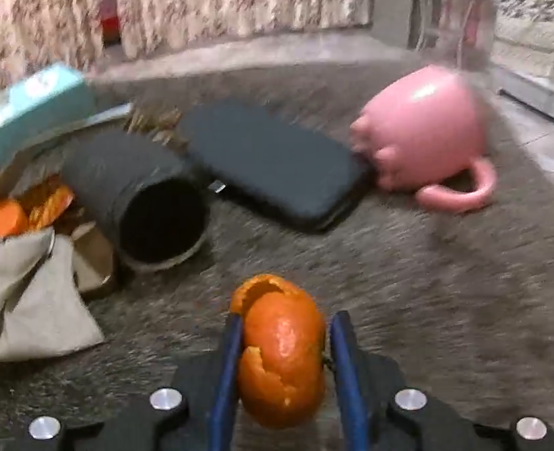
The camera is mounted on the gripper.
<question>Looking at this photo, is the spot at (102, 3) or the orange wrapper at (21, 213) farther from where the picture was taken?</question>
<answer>the spot at (102, 3)</answer>
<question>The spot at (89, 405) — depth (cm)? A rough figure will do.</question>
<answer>15 cm</answer>
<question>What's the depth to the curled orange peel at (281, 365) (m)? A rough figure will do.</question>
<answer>0.10 m</answer>
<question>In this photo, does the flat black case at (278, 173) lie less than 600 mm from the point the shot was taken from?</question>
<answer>yes</answer>
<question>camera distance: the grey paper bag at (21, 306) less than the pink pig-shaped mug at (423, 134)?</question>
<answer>yes</answer>
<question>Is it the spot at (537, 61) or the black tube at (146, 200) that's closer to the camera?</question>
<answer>the black tube at (146, 200)</answer>
